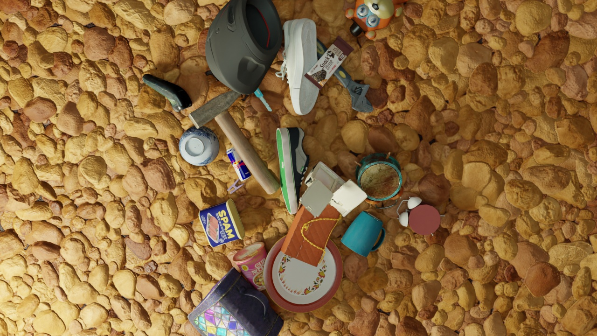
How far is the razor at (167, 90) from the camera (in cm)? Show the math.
Edge pixels: (146, 73), (185, 109)
Actual span across the view: about 14.2 cm
Span in pixels = sqrt((185 - 146)^2 + (109 - 73)^2) = 53 px
Focal length: about 430 px
Depth = focal length * actual span / span in pixels = 430 * 14.2 / 53 = 115.2 cm
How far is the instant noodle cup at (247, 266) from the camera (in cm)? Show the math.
Edge pixels: (259, 241), (259, 290)
Actual span across the view: about 13.6 cm
Span in pixels = 290 - 241 = 49 px
Depth = focal length * actual span / span in pixels = 430 * 13.6 / 49 = 119.3 cm
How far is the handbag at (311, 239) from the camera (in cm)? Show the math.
Edge pixels: (330, 204), (302, 261)
Actual span across the view: about 17.0 cm
Span in pixels = sqrt((330 - 302)^2 + (261 - 204)^2) = 64 px
Depth = focal length * actual span / span in pixels = 430 * 17.0 / 64 = 114.2 cm
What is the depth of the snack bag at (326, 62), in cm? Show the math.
Edge pixels: (346, 42), (312, 83)
Actual span across the view: about 13.7 cm
Span in pixels = sqrt((346 - 312)^2 + (83 - 42)^2) = 53 px
Depth = focal length * actual span / span in pixels = 430 * 13.7 / 53 = 111.2 cm
